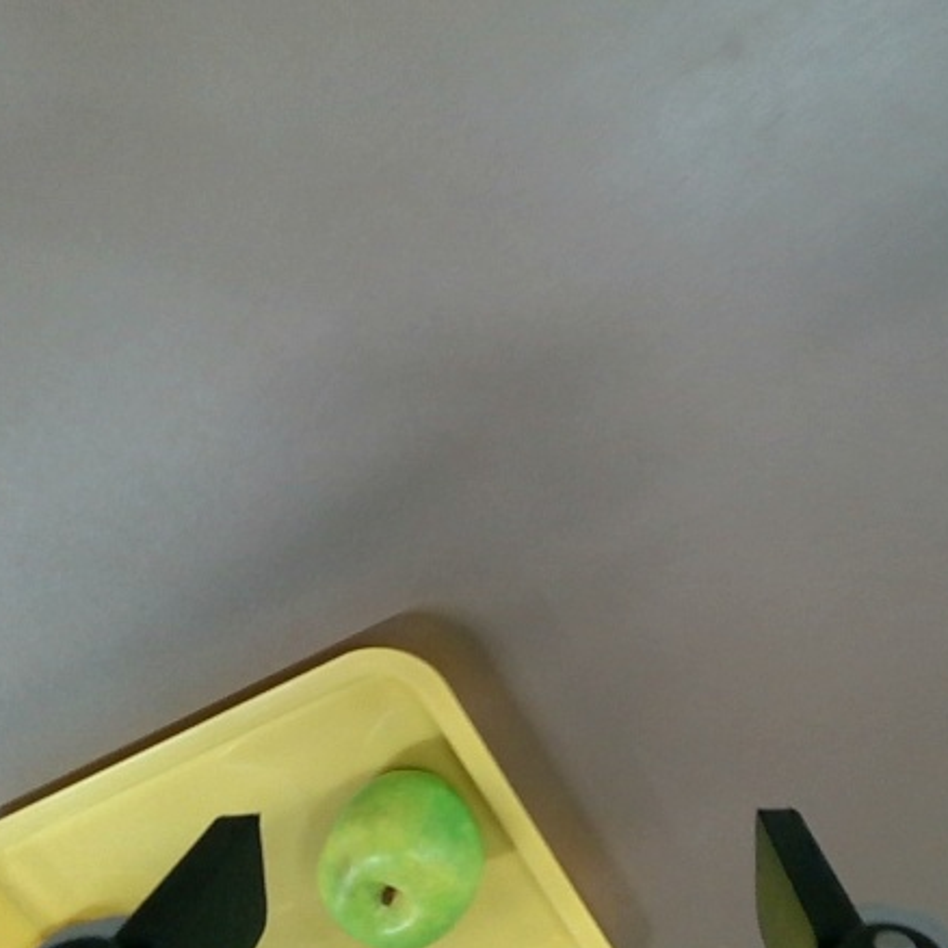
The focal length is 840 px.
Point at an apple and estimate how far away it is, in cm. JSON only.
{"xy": [399, 862], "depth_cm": 39.1}
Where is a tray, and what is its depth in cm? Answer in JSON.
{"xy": [128, 819], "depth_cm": 45.9}
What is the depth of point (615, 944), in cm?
49.1
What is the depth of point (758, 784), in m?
0.454
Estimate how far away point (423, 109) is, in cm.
35.3
